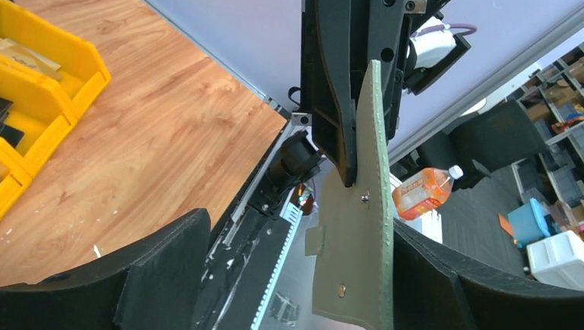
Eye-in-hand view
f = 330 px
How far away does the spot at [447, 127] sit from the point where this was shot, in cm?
267.5 cm

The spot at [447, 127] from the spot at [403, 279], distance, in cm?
287.0 cm

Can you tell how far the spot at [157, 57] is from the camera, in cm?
73.3 cm

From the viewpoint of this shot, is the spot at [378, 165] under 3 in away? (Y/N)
N

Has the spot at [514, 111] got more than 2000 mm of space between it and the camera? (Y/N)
Y

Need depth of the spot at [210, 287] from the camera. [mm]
517 mm

